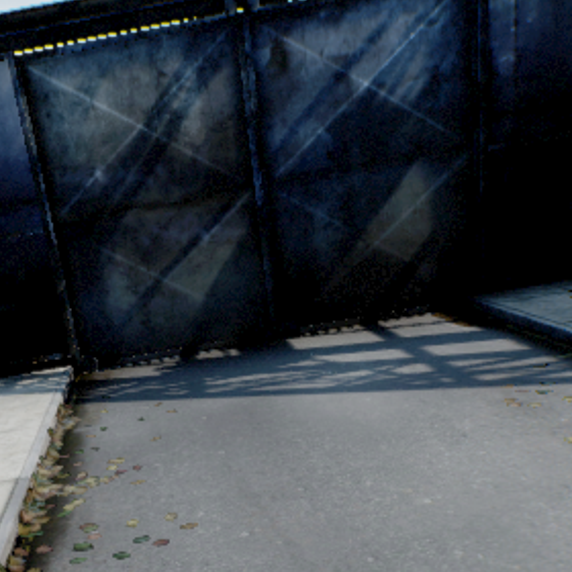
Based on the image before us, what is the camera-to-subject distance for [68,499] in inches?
265

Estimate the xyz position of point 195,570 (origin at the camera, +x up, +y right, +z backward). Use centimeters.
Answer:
(-242, -75, -522)

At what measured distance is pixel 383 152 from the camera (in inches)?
506

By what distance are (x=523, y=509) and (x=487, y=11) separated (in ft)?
30.9

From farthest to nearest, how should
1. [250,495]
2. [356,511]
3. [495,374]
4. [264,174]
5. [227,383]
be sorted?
[264,174], [227,383], [495,374], [250,495], [356,511]

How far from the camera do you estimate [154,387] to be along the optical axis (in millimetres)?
10668

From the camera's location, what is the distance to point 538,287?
535 inches

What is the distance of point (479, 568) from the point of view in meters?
5.09

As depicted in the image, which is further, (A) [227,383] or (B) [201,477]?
(A) [227,383]

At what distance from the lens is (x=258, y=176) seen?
1241 centimetres

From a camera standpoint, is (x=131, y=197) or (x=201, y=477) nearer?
(x=201, y=477)

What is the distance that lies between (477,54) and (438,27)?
2.71 ft

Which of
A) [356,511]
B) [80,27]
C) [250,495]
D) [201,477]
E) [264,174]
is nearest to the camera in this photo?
[356,511]

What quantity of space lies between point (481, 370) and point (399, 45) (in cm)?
598

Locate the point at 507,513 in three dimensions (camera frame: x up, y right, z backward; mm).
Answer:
(-1985, 1854, -5873)

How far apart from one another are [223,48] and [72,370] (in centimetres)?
624

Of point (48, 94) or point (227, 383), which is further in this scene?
point (48, 94)

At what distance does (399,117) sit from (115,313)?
6.09m

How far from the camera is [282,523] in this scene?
5922mm

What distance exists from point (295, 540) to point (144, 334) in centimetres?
737

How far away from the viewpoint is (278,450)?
7613 mm

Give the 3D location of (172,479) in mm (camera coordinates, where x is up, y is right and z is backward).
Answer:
(-2175, -1271, -7061)

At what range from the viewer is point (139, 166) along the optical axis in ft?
39.0
